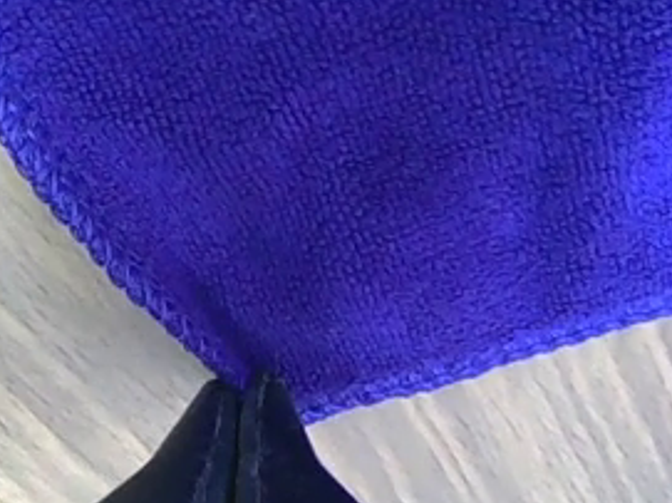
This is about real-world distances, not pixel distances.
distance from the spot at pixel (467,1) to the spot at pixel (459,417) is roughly 0.07 meters
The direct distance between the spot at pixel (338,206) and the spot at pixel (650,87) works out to 0.04 meters.
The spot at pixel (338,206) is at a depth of 0.13 meters.
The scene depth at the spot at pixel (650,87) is 0.13 meters.
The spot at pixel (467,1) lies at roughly 0.12 meters from the camera.
